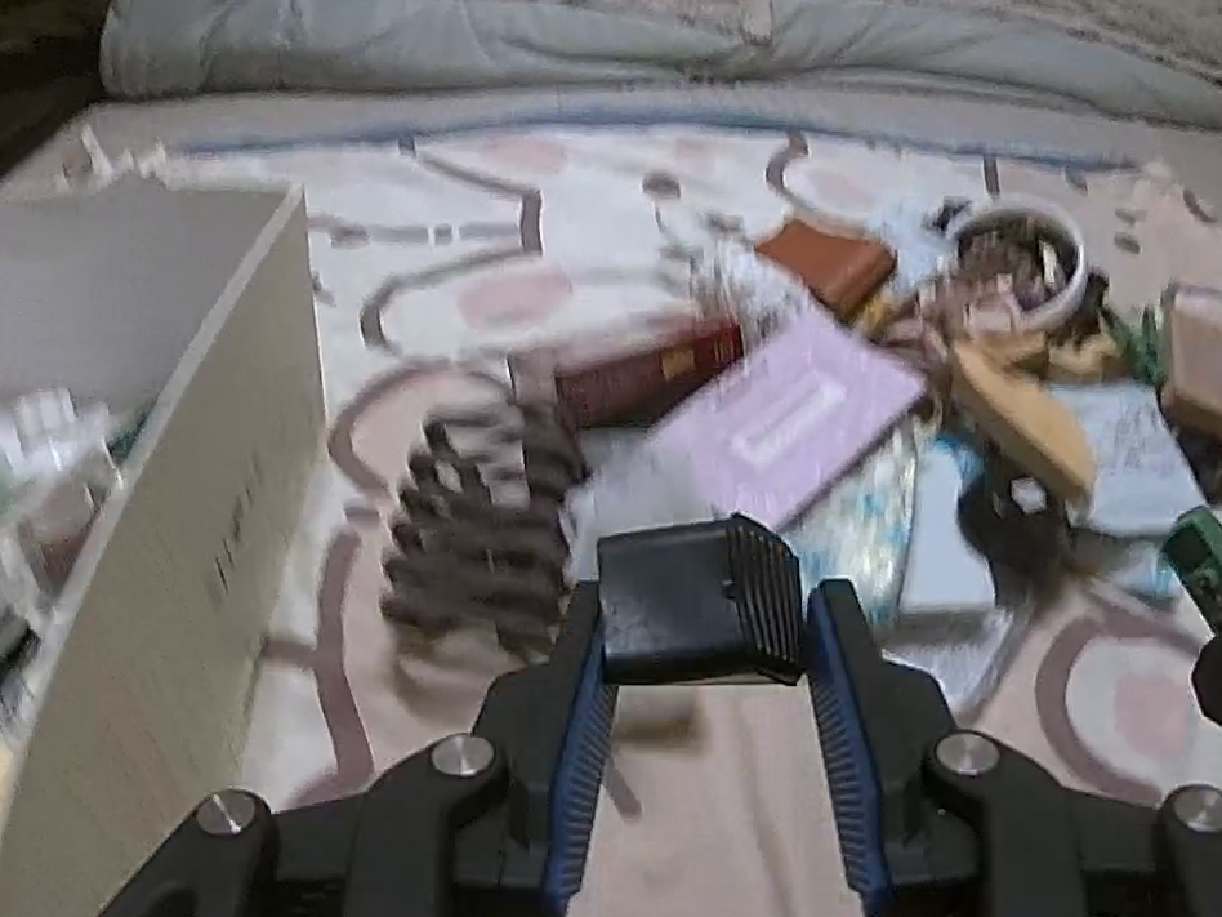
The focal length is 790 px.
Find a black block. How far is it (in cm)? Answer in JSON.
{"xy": [703, 599], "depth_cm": 10.7}
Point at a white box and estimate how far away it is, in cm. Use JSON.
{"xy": [49, 422], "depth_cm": 23.6}
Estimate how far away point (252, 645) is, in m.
0.223
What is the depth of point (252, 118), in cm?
64.7
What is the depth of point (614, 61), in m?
0.769
